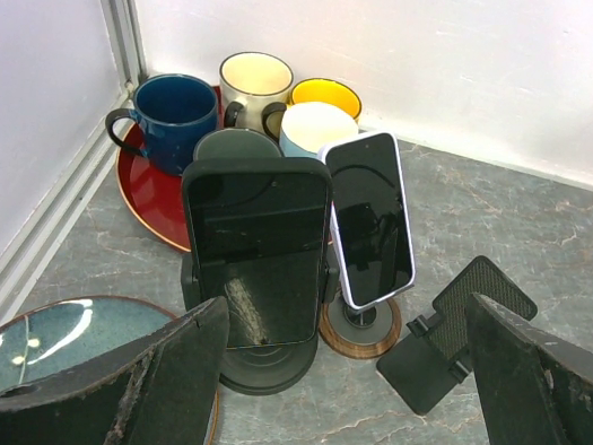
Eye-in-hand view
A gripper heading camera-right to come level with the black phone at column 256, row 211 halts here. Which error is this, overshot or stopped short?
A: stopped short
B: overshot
B

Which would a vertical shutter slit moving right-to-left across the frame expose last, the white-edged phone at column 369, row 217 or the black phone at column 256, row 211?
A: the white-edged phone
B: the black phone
B

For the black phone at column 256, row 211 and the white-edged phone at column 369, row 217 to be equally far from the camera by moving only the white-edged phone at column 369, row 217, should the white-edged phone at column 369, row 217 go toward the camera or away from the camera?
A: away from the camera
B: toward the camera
B

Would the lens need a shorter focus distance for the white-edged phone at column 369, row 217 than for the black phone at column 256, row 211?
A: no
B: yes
A

